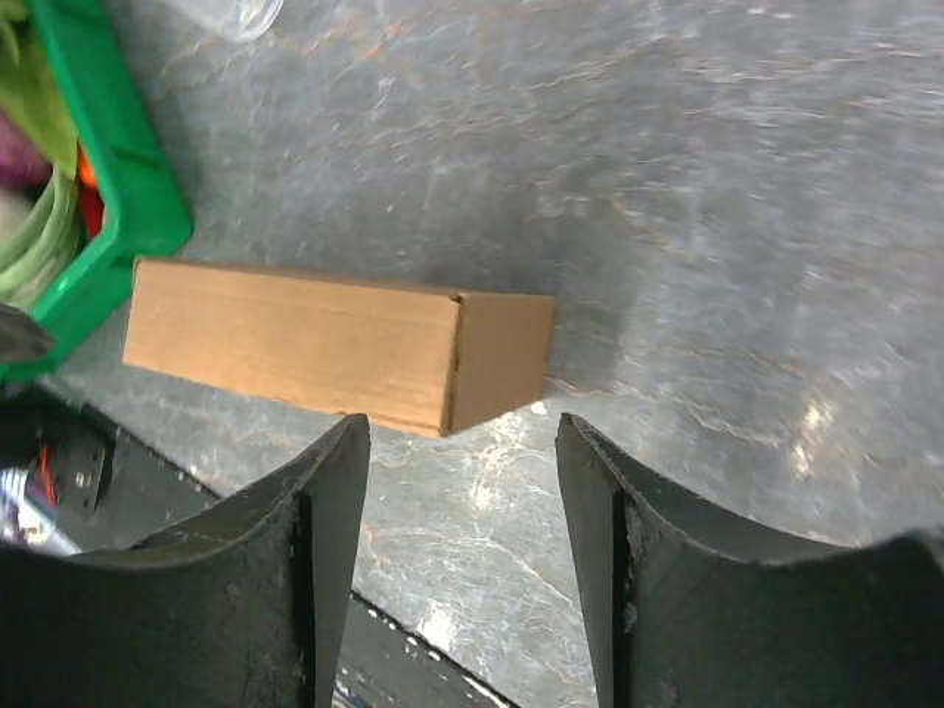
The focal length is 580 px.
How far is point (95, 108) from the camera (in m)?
0.351
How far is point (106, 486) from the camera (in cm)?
44.4
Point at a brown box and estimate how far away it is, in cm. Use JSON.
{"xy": [428, 360], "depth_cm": 20.2}
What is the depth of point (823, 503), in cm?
23.1
